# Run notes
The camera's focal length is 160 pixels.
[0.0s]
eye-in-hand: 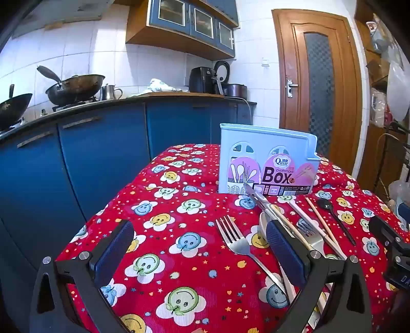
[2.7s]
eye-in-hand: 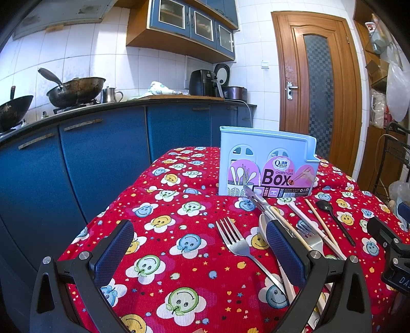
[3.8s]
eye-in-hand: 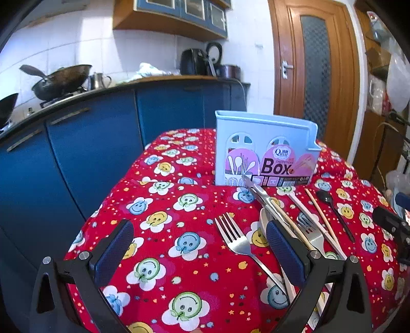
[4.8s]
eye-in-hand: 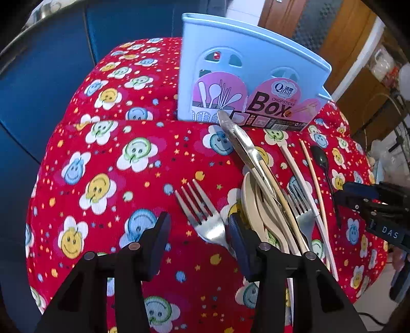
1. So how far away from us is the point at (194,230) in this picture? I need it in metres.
approximately 0.122 metres
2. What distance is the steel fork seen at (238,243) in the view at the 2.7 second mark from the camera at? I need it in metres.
approximately 0.167 metres
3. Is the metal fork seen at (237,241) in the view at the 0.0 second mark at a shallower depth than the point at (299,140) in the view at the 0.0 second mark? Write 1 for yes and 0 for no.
1
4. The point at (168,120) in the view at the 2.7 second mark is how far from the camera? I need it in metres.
approximately 0.731 metres
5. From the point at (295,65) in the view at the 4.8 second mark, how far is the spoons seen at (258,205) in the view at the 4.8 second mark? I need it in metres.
approximately 0.135 metres
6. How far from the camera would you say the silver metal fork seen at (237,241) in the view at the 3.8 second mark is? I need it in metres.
approximately 0.164 metres
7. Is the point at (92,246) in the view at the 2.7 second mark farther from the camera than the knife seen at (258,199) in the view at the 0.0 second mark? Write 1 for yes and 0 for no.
0
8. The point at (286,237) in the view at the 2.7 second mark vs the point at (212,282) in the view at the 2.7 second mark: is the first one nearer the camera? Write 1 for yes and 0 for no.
1
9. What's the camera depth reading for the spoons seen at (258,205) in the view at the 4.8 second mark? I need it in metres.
approximately 0.134 metres
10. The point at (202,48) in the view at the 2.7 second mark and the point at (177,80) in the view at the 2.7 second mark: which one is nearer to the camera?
the point at (202,48) in the view at the 2.7 second mark
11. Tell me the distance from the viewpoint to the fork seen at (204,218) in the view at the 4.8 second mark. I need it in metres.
approximately 0.127 metres
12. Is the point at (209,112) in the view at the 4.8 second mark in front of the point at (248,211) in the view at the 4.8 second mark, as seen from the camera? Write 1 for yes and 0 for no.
0
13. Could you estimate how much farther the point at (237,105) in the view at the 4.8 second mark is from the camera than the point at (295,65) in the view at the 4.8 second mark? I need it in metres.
approximately 0.049 metres
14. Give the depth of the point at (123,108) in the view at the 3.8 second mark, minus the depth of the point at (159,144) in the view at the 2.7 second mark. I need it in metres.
-0.196 metres
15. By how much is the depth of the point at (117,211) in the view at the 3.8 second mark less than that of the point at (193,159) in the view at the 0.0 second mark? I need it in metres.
0.221 metres
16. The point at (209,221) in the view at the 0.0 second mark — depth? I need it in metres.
approximately 0.203 metres
